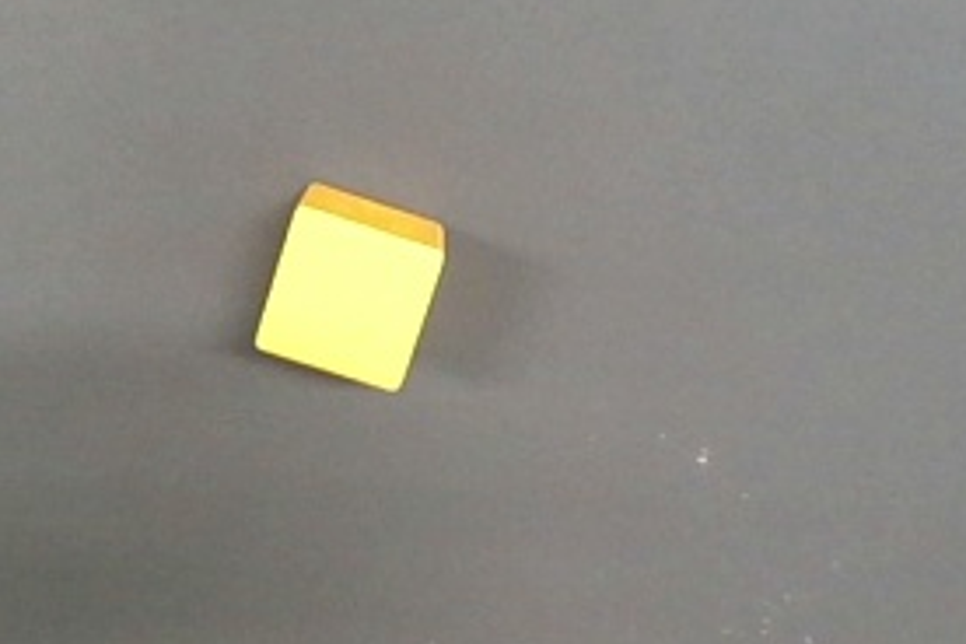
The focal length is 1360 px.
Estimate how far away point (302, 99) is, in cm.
47.3
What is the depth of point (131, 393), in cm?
50.4
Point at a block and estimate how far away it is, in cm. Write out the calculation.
Location: (351, 288)
Opposite edges: (277, 263), (430, 314)
Size in the image = sqrt((430 - 277)^2 + (314 - 263)^2) = 161 px
Physical size: about 5.2 cm
Distance = focal length * physical size / size in the image = 1360 * 5.2 / 161 = 43.9 cm
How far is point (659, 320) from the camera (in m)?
0.49
